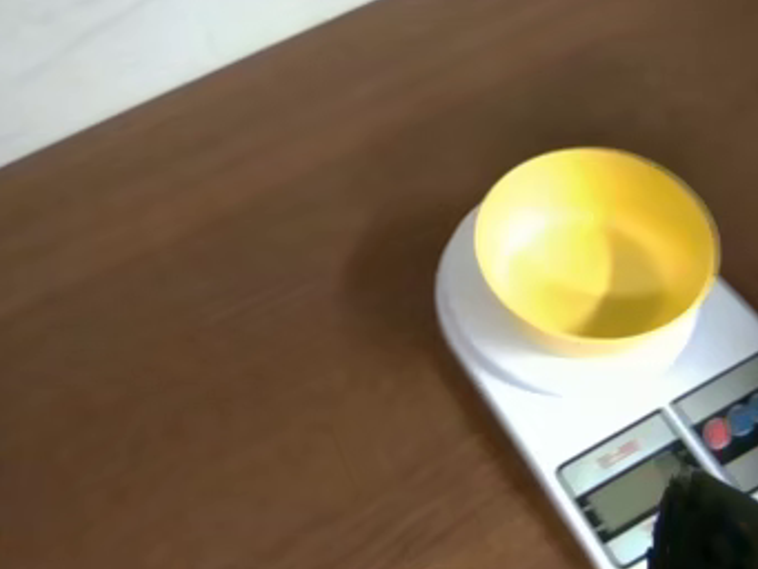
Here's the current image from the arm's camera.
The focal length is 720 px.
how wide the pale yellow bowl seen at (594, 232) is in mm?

about 115 mm

